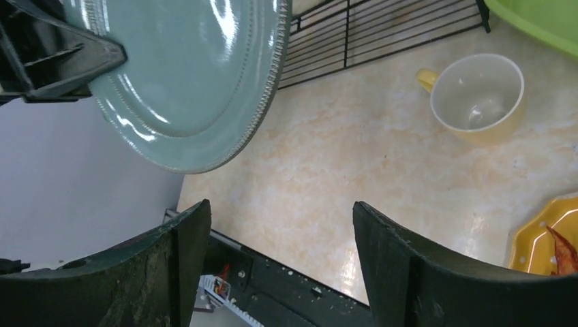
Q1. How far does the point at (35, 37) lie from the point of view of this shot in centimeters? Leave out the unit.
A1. 23

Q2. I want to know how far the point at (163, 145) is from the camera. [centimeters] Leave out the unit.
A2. 23

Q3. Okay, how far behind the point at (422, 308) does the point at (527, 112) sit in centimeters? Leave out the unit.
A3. 27

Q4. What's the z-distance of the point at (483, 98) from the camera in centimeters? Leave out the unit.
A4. 36

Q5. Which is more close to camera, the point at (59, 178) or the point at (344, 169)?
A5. point at (344, 169)

